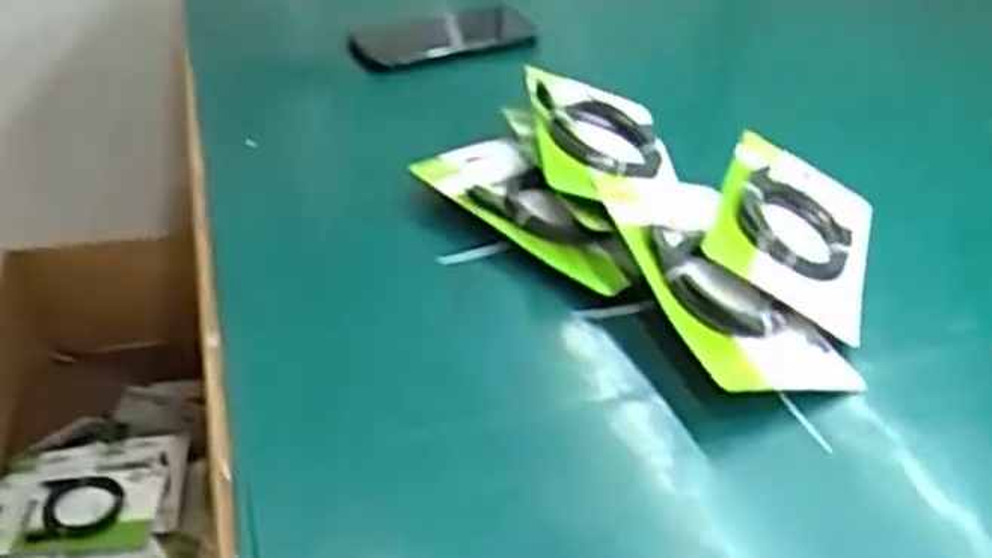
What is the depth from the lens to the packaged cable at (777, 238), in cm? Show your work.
Edges: (745, 130), (858, 346)
Physical size across the line of sight ≈ 15.2 cm
Apparent size = √((858 - 745)² + (346 - 130)²) = 244 px
Focal length ≈ 1010 px
Distance from the camera = focal length · physical size / apparent size = 1010 · 15.2 / 244 = 62.9 cm
